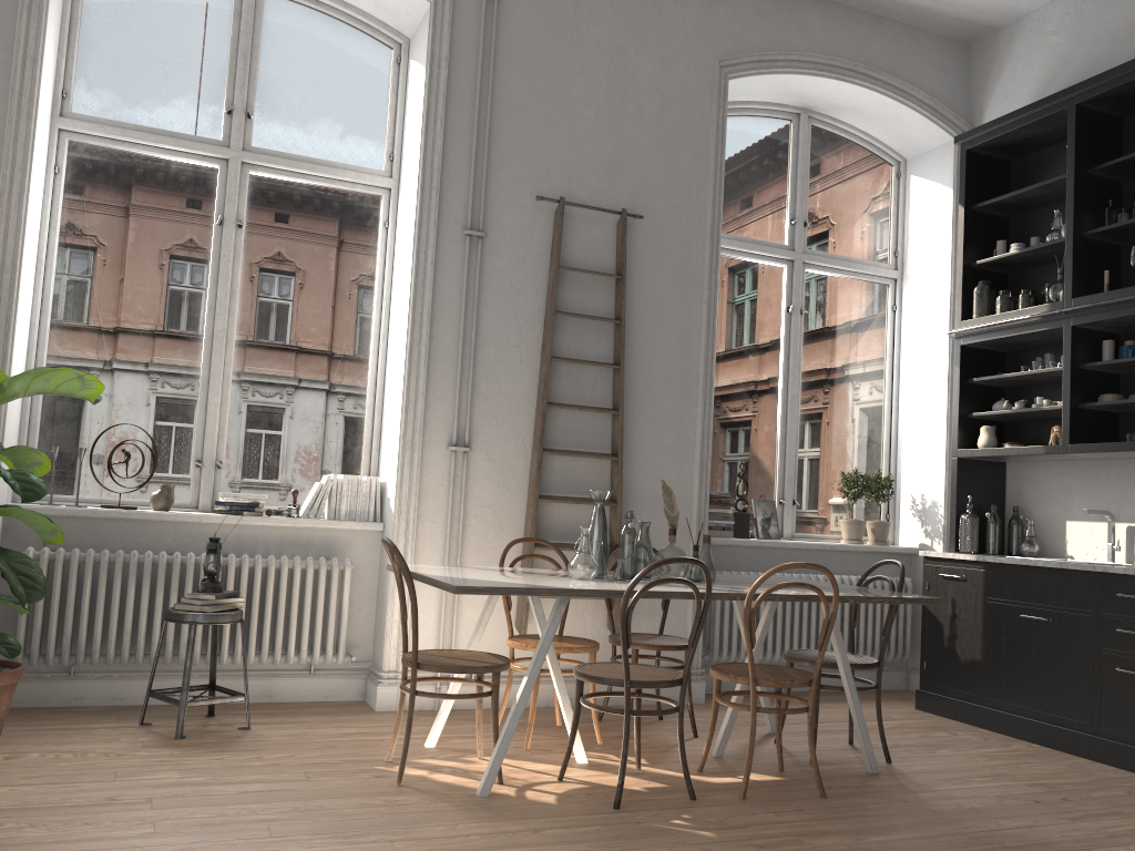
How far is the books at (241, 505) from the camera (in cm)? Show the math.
Opposite edges: (214, 504), (263, 505)
Physical span: about 25.4 cm
Span in the image = sqrt((263 - 214)^2 + (505 - 504)^2) = 49 px
Focal length: about 980 px
Depth = focal length * physical span / span in the image = 980 * 25.4 / 49 = 508.0 cm
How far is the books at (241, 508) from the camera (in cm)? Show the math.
Opposite edges: (213, 508), (263, 508)
Physical span: about 26.1 cm
Span in the image = 263 - 213 = 50 px
Depth = focal length * physical span / span in the image = 980 * 26.1 / 50 = 511.6 cm
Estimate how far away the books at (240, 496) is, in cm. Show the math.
Opposite edges: (218, 496), (268, 497)
Physical span: about 26.3 cm
Span in the image = sqrt((268 - 218)^2 + (497 - 496)^2) = 50 px
Depth = focal length * physical span / span in the image = 980 * 26.3 / 50 = 515.5 cm
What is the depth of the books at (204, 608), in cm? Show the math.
Opposite edges: (173, 607), (243, 607)
Physical span: about 32.1 cm
Span in the image = 243 - 173 = 70 px
Depth = focal length * physical span / span in the image = 980 * 32.1 / 70 = 449.4 cm
